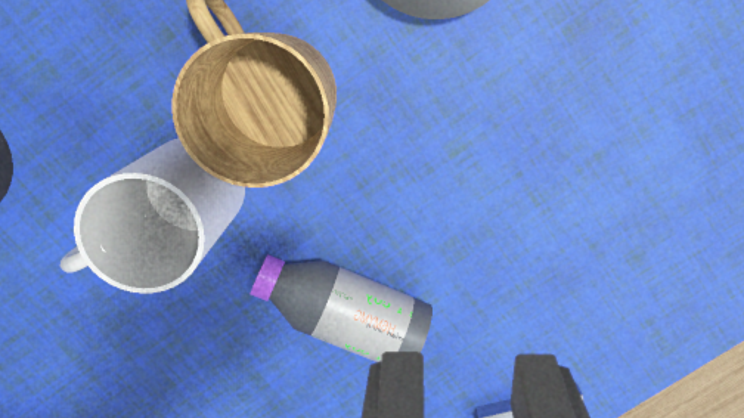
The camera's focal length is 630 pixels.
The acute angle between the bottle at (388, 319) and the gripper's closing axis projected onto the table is 24°.
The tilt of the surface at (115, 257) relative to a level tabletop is 90°.
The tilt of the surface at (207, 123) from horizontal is 88°.
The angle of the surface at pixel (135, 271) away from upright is 0°.
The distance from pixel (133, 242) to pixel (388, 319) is 17.5 cm.
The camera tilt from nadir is 18°.
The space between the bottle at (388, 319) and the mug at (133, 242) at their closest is 3.4 cm.
